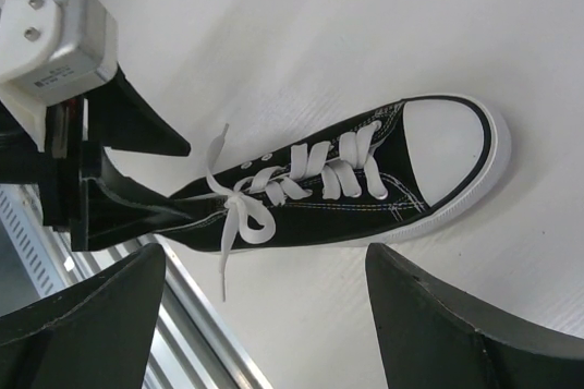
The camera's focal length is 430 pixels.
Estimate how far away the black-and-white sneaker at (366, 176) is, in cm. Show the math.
Real size: about 20.2 cm
Edge pixels: (202, 208), (510, 148)
Apparent size = sqrt((510 - 202)^2 + (208 - 148)^2) = 314 px
Distance from the camera = focal length * real size / apparent size = 430 * 20.2 / 314 = 27.7 cm
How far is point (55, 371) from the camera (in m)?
0.074
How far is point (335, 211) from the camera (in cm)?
27.1
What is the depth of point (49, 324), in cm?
7.8
